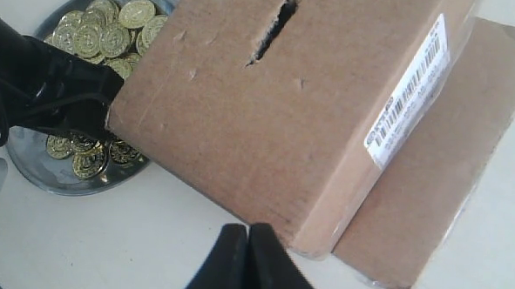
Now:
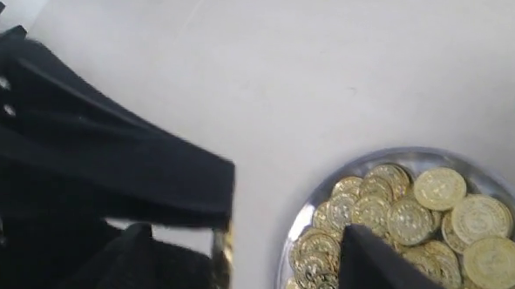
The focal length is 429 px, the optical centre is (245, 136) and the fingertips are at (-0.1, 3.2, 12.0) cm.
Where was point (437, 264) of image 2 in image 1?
[130, 67]
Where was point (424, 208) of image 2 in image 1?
[125, 28]
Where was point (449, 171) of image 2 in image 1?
[145, 1]
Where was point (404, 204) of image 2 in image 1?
[112, 27]
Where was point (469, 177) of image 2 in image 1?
[157, 3]
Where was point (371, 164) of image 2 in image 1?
out of view
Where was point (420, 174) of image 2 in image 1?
[125, 4]
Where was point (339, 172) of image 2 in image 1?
[65, 7]
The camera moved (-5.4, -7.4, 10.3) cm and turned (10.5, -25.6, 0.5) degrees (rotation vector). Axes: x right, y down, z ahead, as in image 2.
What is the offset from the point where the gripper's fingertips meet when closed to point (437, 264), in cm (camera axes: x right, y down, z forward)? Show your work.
In image 1: (130, 67)
Lens distortion: small
Without the rotation = (130, 67) rotated by (-10.5, 25.6, -0.5) degrees = (326, 148)
Disparity in y = 148 - 264 = -116 px
Pixels from centre = 148 - 136 = 12 px
Depth = (focal length * move down - pixels from centre * move ahead) / disparity = (429 * (-7.4) - 12 * 10.3) / (-116) = (-3174.6 - 123.6) / (-116) = -3298.2 / (-116) = 28.4 cm
Right of the camera: about 12.6 cm
Down from the camera: about 8.3 cm
Offset = (right, down, depth) - fingertips = (12.6, 8.3, 28.4) - (-0.1, 3.2, 12.0) = (12.7, 5.1, 16.4) cm
Would the fingertips close on that exact spot? no
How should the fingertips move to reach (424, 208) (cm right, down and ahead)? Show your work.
In image 1: (125, 28)
Lens distortion: small
Without the rotation = (125, 28) rotated by (-10.5, 25.6, -0.5) degrees = (321, 112)
Disparity in x = 321 - 424 = -103 px
Pixels from centre = 321 - 245 = 76 px
Depth = (focal length * move right - pixels from centre * move ahead) / disparity = (429 * (-5.4) - 76 * 10.3) / (-103) = (-2316.6 - 782.8) / (-103) = -3099.4 / (-103) = 30.1 cm
Right of the camera = (x - centre x) * depth / focal length = (424 - 245) * 30.1 / 429 = 12.6 cm
Down from the camera = (y - centre y) * depth / focal length = (208 - 136) * 30.1 / 429 = 5.1 cm
Offset = (right, down, depth) - fingertips = (12.6, 5.1, 30.1) - (-0.1, 3.2, 12.0) = (12.7, 1.9, 18.1) cm
Would the fingertips close on that exact spot? no
